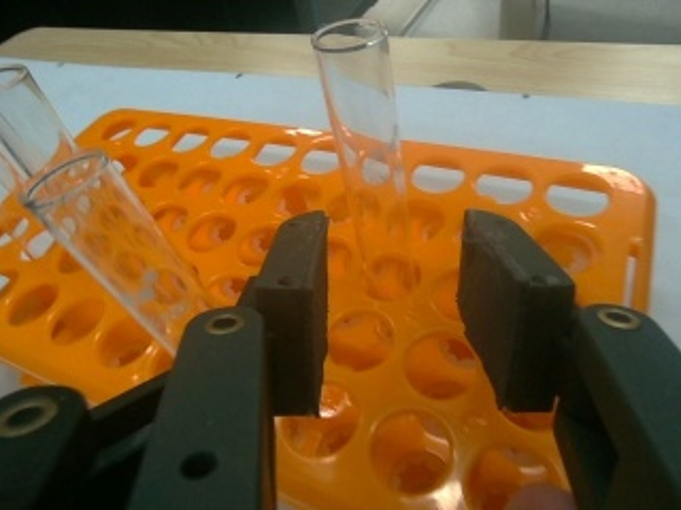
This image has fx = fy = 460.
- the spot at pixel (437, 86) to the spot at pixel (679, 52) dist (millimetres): 155
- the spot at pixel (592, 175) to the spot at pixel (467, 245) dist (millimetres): 75
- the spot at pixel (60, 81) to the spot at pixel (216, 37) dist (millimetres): 141
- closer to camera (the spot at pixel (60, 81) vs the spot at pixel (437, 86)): spot at pixel (437, 86)
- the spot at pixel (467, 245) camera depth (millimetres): 97
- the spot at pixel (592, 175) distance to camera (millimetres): 144
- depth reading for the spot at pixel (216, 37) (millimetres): 447
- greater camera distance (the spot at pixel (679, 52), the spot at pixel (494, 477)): spot at pixel (679, 52)
